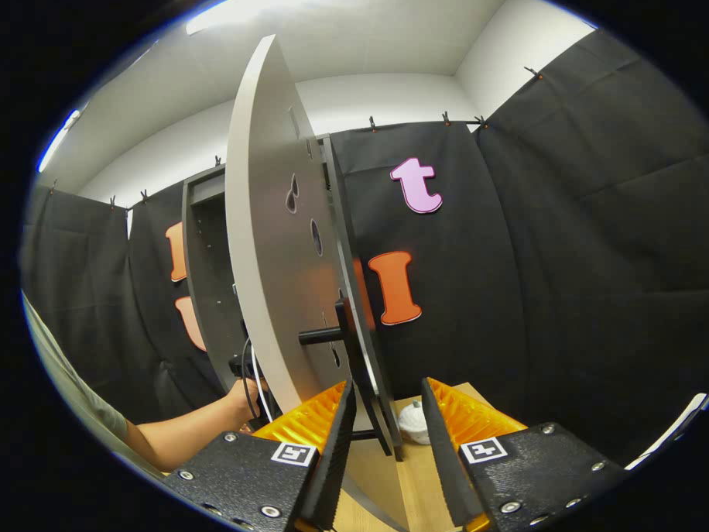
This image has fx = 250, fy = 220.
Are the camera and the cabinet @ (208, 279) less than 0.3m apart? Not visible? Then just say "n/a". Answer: no
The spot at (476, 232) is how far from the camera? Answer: 1.073m
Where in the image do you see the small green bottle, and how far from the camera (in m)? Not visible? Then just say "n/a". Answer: n/a
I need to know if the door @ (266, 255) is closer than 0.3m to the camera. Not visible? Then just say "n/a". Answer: yes
